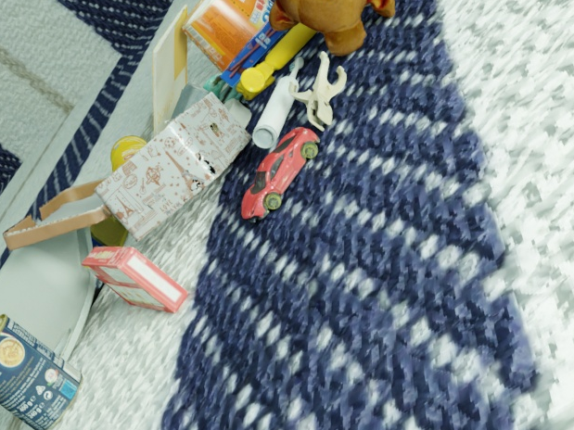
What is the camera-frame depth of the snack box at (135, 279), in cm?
88.0
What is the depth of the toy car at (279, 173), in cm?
81.5
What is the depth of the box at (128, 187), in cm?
98.6
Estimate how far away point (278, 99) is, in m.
0.964
